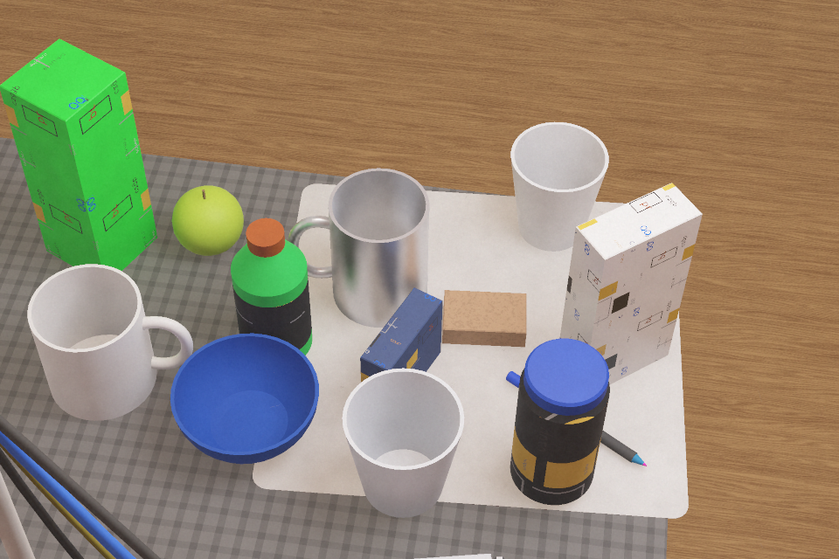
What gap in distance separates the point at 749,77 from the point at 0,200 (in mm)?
1516

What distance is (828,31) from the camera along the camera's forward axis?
2.557 meters

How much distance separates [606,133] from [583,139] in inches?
44.36

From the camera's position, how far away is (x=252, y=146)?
92.79 inches

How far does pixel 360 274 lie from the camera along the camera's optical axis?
119.5 cm

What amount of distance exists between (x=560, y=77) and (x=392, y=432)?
143.1 centimetres

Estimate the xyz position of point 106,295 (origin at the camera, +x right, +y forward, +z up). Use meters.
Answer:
(-0.260, 1.191, -0.013)

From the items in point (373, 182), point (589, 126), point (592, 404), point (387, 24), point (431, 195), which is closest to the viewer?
point (592, 404)

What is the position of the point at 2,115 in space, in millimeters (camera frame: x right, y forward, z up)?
(-696, 2396, 273)

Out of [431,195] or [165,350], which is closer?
[165,350]

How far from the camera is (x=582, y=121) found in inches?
94.58

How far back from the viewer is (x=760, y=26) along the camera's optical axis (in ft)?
8.406

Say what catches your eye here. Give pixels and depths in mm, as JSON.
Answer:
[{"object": "cup", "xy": [403, 436], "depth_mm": 1151}]

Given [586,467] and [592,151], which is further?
[592,151]

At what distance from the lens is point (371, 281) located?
47.15 inches

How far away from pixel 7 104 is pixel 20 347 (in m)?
0.213

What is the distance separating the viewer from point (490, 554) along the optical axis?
3.501 feet

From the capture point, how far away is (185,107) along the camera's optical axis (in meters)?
2.413
